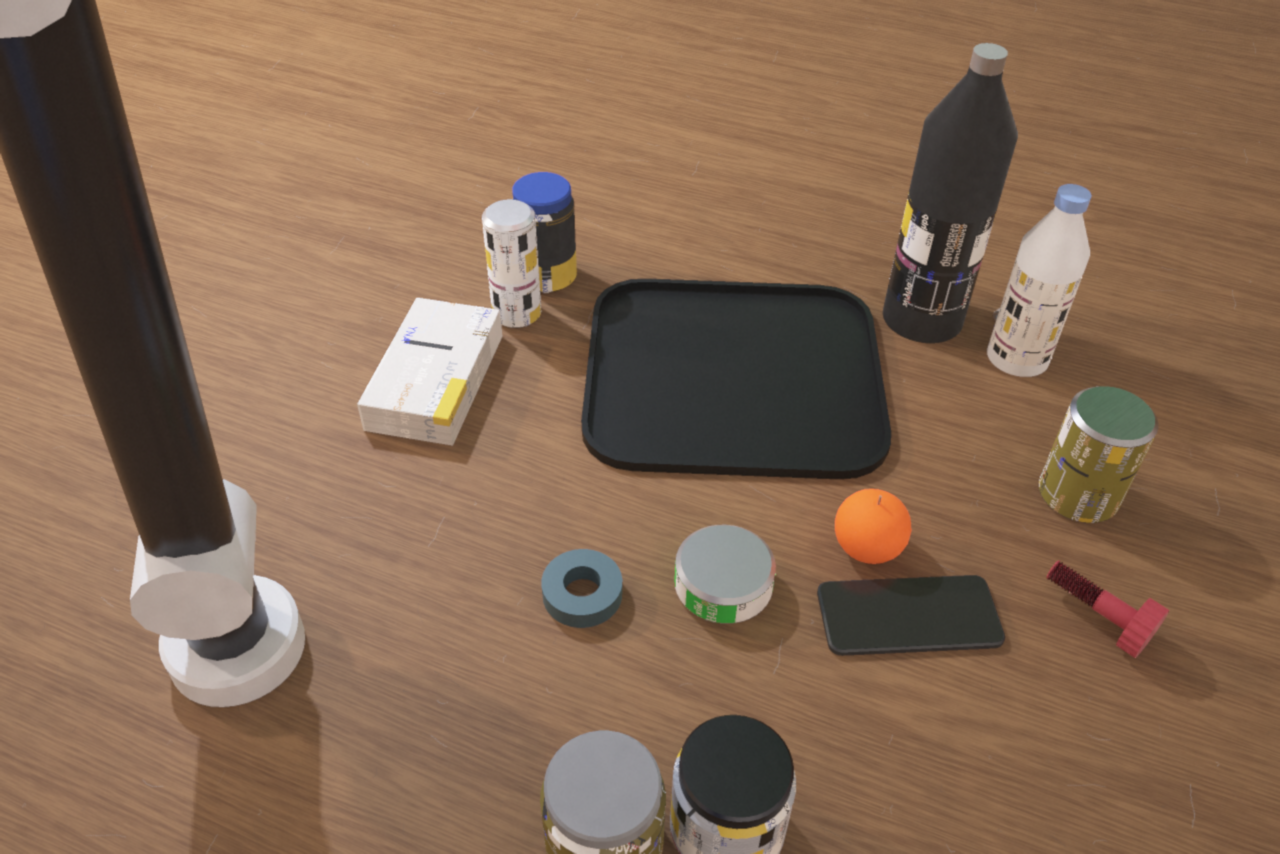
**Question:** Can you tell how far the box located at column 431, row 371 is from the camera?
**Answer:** 109.1 centimeters

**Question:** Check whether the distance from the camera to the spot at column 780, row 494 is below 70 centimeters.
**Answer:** nope

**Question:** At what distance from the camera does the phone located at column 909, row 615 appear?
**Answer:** 93.2 centimeters

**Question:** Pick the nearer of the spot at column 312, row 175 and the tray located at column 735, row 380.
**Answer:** the tray located at column 735, row 380

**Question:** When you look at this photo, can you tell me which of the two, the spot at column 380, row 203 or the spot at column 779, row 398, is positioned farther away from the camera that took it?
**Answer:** the spot at column 380, row 203

